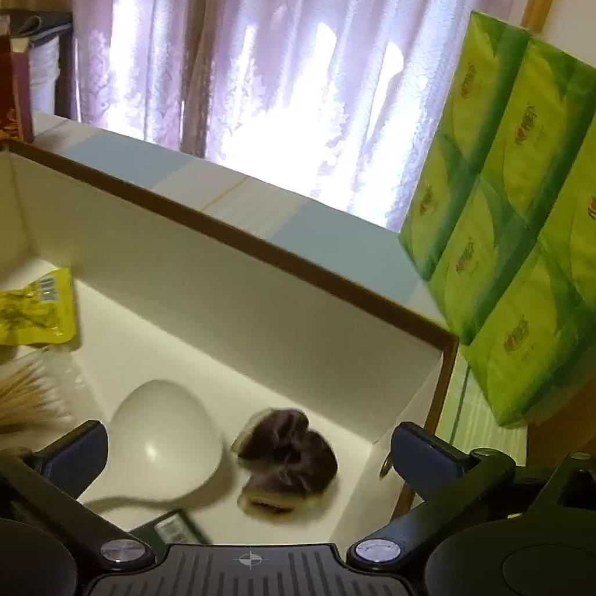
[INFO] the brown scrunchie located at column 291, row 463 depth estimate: 0.228 metres.
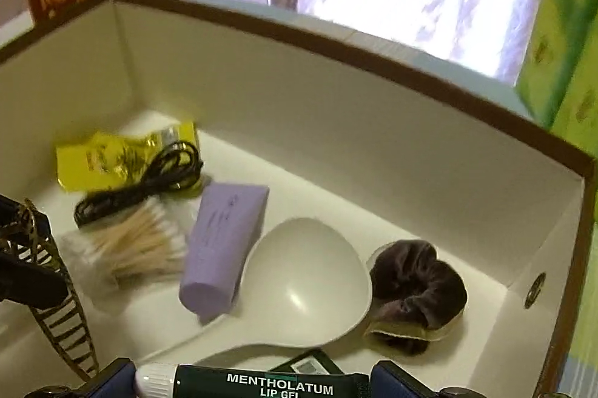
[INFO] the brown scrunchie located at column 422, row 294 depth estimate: 0.222 metres.
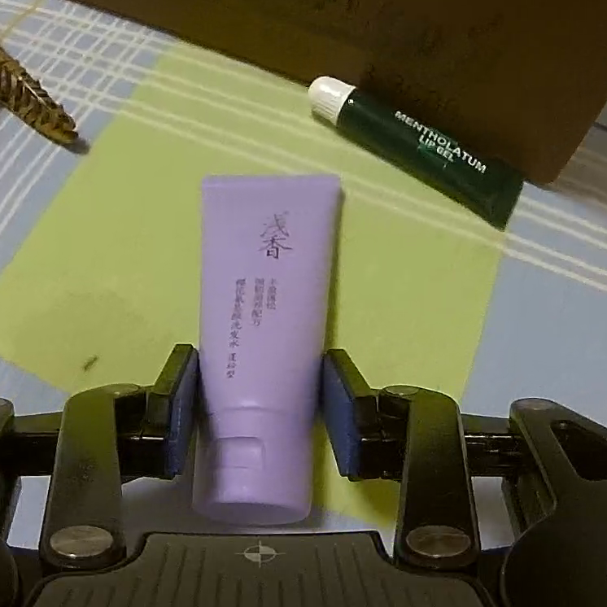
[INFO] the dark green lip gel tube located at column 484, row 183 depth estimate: 0.198 metres.
